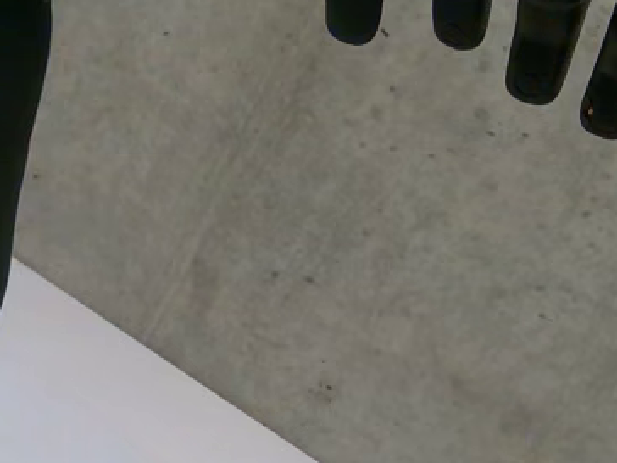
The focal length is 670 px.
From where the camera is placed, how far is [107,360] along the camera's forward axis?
698 mm

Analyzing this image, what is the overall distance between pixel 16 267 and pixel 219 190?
0.27 meters

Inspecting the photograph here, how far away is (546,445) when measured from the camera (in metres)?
0.66

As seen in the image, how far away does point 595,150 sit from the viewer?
0.64 meters

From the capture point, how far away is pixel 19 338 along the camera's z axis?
660mm

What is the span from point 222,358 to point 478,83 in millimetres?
398

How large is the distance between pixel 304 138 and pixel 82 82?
26.9 centimetres

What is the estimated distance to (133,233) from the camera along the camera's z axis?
0.77 m

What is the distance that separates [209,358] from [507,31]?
1.517 feet

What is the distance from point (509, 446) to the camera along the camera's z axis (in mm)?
665

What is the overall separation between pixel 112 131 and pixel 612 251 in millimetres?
547

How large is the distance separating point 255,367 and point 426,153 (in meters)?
0.29

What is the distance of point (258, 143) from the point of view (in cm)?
72.4

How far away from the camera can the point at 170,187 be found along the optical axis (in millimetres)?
753

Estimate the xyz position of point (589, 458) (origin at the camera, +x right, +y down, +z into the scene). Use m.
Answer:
(0.282, 0.228, 0.644)

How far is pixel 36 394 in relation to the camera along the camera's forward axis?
1.908ft

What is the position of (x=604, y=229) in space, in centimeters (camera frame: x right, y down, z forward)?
(28.5, -0.1, 63.5)

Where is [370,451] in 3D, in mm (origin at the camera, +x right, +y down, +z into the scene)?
(67, 238, 704)
